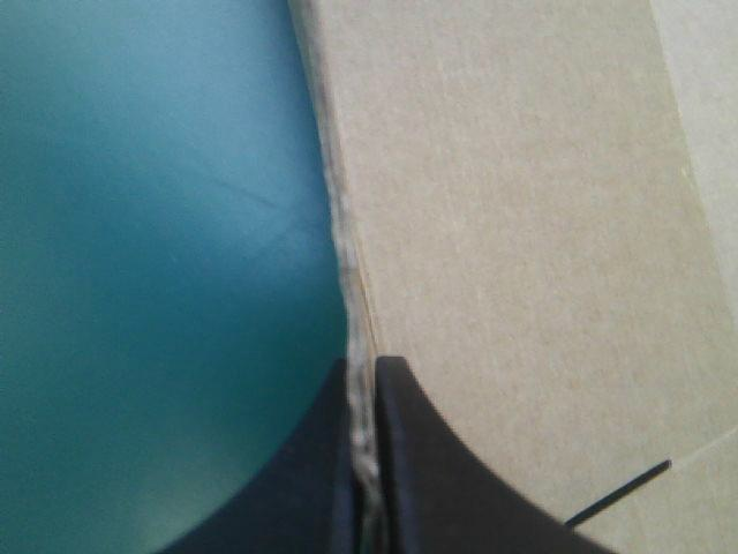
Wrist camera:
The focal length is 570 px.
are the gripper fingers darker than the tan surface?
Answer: Yes, they're darker
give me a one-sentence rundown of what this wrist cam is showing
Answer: A close view of a tan cardboard box edge running down the frame, with a smooth teal surface on the left, dark gripper fingers at the bottom and a thin black strip at lower right.
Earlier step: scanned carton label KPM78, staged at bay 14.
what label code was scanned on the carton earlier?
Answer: KPM78
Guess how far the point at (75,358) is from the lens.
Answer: about 23.1 centimeters
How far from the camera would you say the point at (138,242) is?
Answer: about 23.6 centimeters
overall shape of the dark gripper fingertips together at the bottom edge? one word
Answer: Triangular
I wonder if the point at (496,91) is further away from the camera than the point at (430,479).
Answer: yes
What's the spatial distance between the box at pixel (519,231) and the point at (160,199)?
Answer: about 15.1 centimeters
